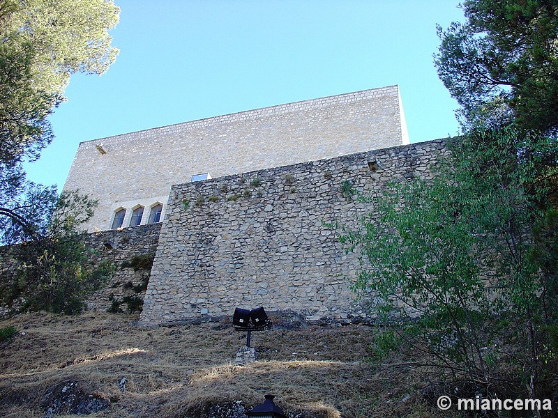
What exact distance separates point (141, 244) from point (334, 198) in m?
6.25

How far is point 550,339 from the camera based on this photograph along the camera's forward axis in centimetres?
520

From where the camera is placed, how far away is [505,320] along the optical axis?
6.47 m

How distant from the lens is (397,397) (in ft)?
21.8

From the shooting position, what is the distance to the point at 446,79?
10648 mm

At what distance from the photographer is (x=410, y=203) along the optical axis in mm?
7645

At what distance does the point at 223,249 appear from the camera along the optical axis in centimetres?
1277

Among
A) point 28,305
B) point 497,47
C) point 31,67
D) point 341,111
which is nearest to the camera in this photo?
point 497,47

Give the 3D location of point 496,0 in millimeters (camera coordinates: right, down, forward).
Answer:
(4386, -4204, 10062)

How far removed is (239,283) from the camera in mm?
12062

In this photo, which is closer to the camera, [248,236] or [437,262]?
[437,262]

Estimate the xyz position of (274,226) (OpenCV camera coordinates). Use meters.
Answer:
(-0.11, 0.45, 12.60)

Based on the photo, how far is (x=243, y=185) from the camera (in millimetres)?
13664

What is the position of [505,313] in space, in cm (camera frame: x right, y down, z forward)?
(299, 138, 660)

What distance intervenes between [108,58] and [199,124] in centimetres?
778

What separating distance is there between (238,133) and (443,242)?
15.6 m

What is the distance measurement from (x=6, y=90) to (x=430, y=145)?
9.85 metres

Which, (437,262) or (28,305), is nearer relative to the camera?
(437,262)

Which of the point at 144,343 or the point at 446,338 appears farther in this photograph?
the point at 144,343

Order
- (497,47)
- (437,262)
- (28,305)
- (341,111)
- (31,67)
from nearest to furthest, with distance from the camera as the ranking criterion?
1. (437,262)
2. (497,47)
3. (31,67)
4. (28,305)
5. (341,111)

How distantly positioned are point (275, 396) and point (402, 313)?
2206mm

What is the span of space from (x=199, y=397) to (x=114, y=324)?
20.7 feet

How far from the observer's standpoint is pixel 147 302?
12.6 metres
